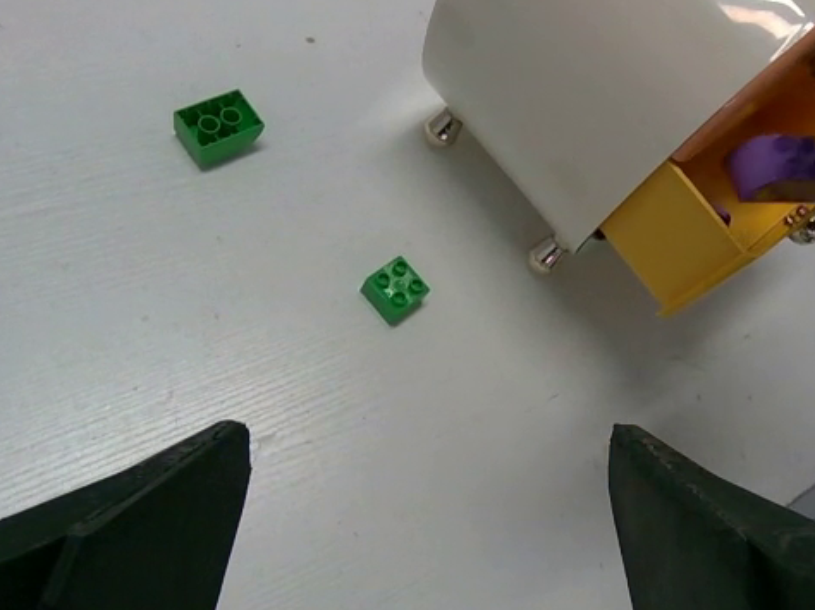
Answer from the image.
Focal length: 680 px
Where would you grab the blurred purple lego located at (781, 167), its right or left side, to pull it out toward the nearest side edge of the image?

right

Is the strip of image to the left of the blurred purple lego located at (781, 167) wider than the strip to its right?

yes

